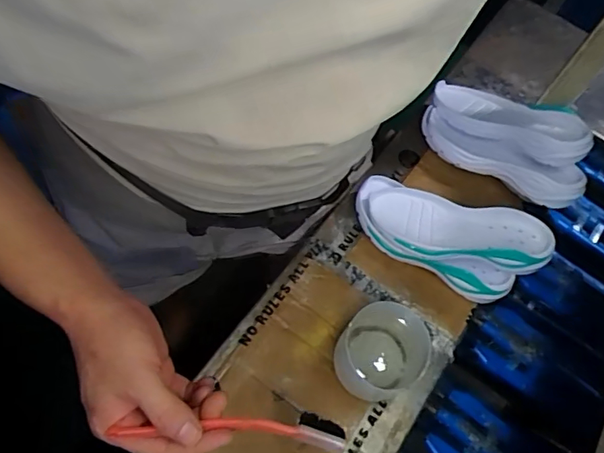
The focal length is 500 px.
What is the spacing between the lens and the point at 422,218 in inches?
25.87

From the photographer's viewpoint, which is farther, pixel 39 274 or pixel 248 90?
pixel 39 274

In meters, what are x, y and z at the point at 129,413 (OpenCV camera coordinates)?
(-0.120, 0.130, 0.355)

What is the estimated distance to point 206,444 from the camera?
353 millimetres

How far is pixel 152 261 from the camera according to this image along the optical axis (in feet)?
2.465

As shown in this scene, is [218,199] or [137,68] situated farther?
[218,199]

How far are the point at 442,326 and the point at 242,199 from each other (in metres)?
0.339

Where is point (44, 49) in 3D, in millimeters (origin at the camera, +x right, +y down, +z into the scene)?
(-128, -88, 256)

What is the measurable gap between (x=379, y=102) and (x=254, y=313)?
1.134 ft

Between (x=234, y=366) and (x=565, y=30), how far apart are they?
2.928 ft

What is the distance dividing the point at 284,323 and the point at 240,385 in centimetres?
8.8

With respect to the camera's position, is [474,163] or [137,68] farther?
[474,163]

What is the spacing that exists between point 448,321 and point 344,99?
39.1 cm

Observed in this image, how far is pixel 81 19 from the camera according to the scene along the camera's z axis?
0.232 meters

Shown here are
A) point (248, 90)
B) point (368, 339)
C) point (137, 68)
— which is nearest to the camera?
point (137, 68)

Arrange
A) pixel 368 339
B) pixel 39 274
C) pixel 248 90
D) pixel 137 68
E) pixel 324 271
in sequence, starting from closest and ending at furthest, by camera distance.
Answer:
pixel 137 68
pixel 248 90
pixel 39 274
pixel 368 339
pixel 324 271

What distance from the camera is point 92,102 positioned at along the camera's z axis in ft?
0.975

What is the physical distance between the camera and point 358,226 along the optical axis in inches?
26.91

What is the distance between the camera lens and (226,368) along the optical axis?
57.8 cm

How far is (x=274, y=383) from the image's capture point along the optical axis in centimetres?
58.3

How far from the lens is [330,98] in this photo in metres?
0.338

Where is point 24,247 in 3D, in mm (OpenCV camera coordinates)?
(-193, 15, 360)

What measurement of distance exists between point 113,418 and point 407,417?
35.4 centimetres
